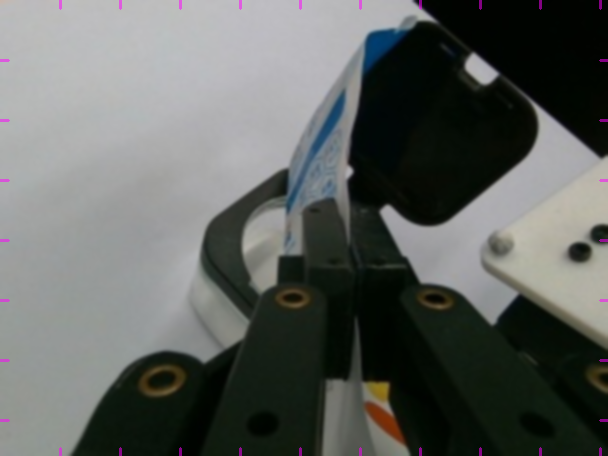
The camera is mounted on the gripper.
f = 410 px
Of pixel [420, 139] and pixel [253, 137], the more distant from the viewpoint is pixel [253, 137].
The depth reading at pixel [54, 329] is 21.1 cm.
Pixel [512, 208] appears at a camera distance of 36.9 cm.
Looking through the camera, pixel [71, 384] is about 20.3 cm away.
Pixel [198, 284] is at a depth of 20.8 cm.
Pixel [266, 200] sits 19.2 cm from the camera.
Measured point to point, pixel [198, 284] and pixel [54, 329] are 8.1 cm apart.
